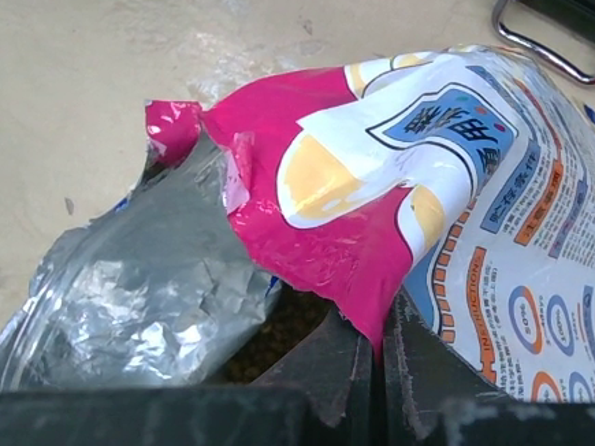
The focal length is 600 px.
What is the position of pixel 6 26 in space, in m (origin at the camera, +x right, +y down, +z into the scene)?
(-0.245, -0.168, 0.542)

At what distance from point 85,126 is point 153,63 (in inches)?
2.95

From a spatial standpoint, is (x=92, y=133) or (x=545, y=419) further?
(x=92, y=133)

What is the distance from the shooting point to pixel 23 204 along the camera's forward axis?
1.653ft

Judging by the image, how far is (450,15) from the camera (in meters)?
0.468

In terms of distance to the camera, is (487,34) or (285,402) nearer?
(285,402)

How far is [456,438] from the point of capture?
0.033 metres

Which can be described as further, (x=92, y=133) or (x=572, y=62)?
(x=92, y=133)

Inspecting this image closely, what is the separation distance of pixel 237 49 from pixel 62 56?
5.87 inches

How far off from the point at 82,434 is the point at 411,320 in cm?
8.4

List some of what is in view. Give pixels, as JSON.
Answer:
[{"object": "pink bag", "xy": [475, 196]}]

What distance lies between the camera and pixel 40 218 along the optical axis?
49.8cm

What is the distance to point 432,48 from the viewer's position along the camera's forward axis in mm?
466

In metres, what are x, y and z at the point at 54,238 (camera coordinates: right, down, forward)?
(-0.187, 0.012, 0.492)

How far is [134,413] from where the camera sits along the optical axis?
35 mm

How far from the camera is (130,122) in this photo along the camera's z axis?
1.644ft

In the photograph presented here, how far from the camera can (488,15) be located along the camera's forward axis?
1.515 ft

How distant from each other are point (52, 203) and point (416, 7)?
0.331 metres
